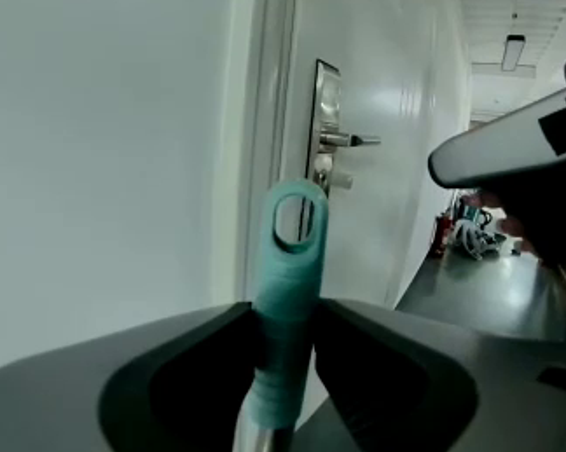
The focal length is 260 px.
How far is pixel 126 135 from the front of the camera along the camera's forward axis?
0.201 meters

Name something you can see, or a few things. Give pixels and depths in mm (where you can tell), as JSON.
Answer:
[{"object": "corridor", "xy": [495, 266], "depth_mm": 2248}, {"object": "white wall", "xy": [6, 72]}]

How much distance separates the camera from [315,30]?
1.106 ft

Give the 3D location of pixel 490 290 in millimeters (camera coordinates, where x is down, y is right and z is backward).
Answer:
(621, 1733, -1926)

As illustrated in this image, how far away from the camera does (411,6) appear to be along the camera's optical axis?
24.56 inches

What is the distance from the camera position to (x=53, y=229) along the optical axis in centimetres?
17.6

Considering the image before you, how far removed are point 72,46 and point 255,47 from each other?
0.595 feet

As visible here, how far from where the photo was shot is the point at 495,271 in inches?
85.48

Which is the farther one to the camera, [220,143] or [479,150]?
[220,143]

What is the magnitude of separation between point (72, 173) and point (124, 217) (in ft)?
0.203

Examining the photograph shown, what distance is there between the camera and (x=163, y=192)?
24.9cm

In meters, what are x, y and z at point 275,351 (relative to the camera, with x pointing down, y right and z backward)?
(0.054, -0.003, -0.111)

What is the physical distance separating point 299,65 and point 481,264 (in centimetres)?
280.9

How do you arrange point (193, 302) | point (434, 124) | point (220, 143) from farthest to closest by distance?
point (434, 124)
point (193, 302)
point (220, 143)

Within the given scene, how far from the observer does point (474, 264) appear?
7.450 feet

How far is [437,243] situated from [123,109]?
2.660 meters

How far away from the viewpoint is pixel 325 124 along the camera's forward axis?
0.410m

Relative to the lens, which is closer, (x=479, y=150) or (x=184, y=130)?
(x=479, y=150)
